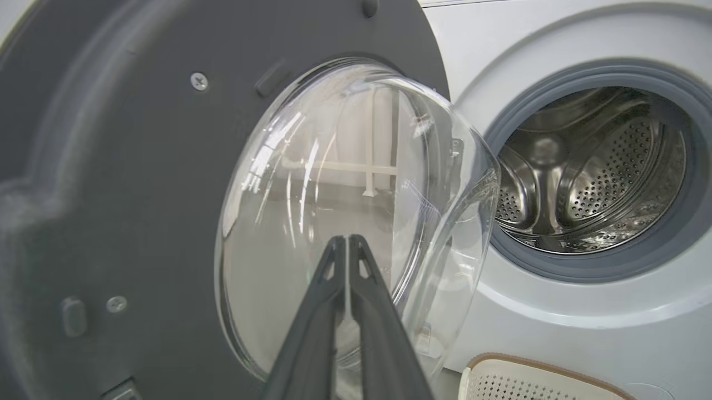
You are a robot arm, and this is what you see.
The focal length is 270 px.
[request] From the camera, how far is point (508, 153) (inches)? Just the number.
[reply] 27.4
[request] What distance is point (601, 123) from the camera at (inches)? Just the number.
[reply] 23.4
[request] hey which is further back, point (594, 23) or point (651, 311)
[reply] point (651, 311)
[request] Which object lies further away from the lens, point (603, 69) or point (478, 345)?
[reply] point (478, 345)
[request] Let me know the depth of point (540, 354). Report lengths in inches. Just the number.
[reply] 19.2
